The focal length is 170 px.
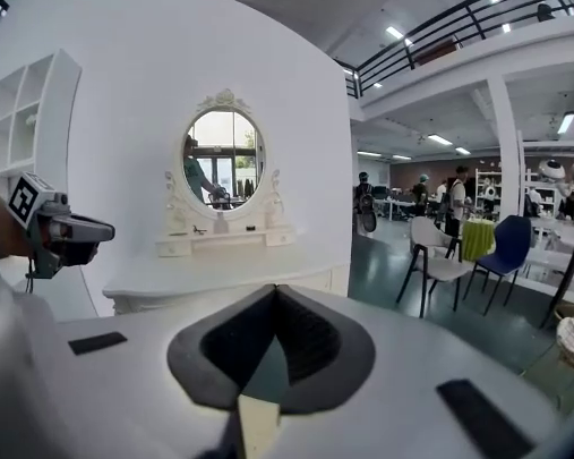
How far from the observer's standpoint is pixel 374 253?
2822 millimetres

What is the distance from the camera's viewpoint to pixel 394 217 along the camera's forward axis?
5866 mm

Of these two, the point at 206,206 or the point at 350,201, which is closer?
the point at 206,206

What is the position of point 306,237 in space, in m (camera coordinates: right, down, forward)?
(0.126, 0.053, 1.124)

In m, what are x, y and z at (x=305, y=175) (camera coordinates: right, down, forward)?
(0.116, -0.336, 1.023)

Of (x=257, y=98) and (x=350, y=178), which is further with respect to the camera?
(x=350, y=178)

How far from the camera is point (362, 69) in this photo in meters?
2.617

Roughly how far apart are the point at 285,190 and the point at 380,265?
208.7 cm

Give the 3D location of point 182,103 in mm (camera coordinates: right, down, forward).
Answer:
(-540, -642, 645)

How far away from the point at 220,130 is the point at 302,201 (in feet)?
2.101

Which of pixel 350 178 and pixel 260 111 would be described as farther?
pixel 350 178

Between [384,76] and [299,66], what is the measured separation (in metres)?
2.964

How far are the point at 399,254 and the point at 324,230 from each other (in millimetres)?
2316

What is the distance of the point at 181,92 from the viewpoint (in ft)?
2.044

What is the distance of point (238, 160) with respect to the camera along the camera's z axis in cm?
86.6

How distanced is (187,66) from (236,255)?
1.080m

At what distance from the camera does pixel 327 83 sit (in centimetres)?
95.2

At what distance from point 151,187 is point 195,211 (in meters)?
0.266

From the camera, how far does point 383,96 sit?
2.216 meters

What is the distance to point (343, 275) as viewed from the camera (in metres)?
0.783

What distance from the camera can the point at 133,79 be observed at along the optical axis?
49.1cm
